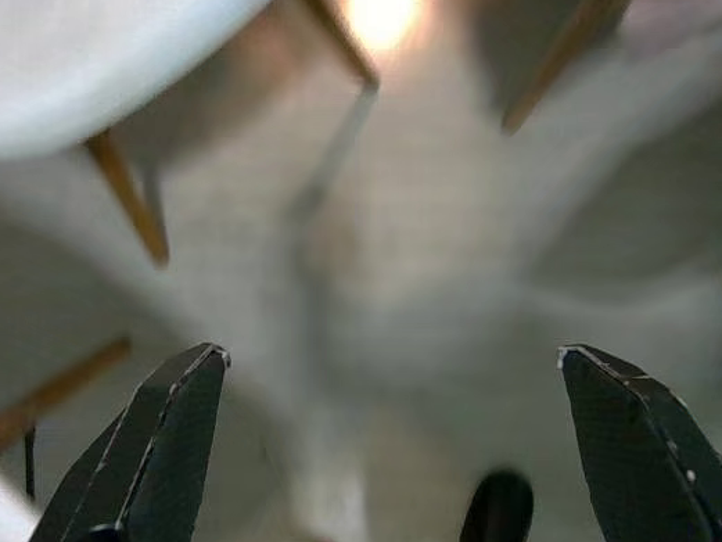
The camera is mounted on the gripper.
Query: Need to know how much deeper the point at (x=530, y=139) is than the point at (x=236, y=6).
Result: 15.5 inches
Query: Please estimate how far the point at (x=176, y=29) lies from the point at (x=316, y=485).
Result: 20.3 inches
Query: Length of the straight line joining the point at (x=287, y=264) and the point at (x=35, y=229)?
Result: 16.9 inches
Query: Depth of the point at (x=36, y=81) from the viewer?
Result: 13.6 inches
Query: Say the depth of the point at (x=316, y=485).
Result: 26.1 inches
